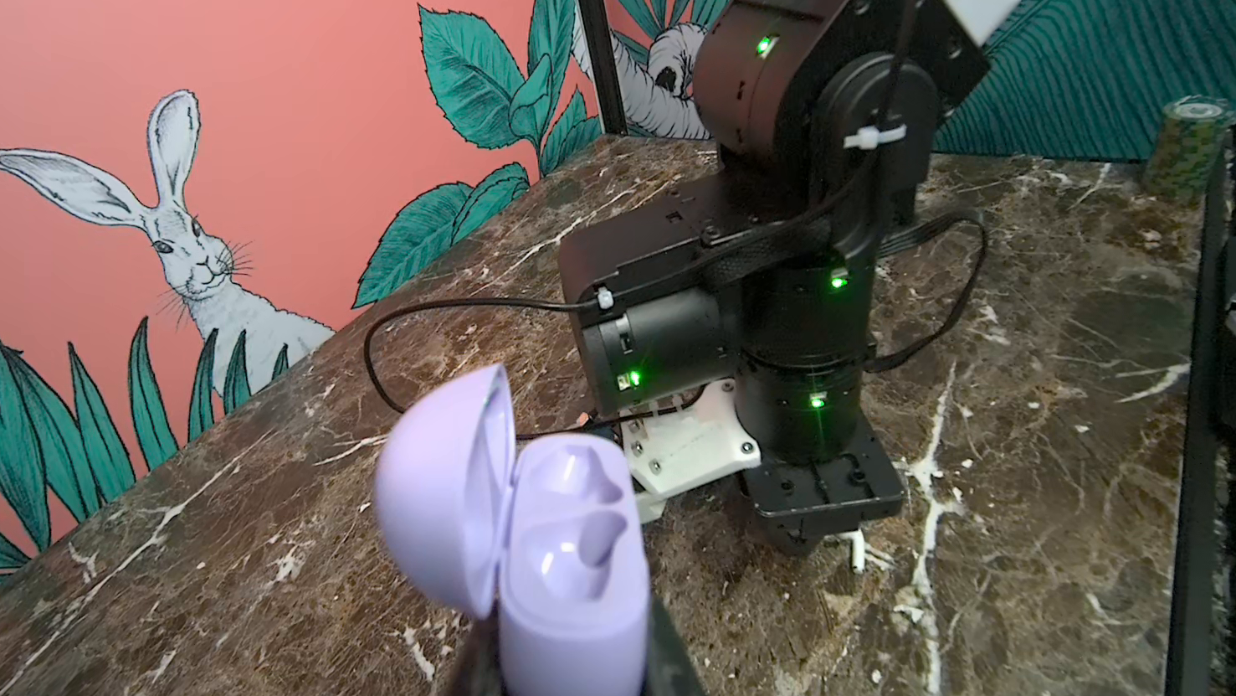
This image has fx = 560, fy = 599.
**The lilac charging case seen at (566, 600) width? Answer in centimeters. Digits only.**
2.9

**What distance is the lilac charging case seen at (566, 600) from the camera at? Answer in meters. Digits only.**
0.070

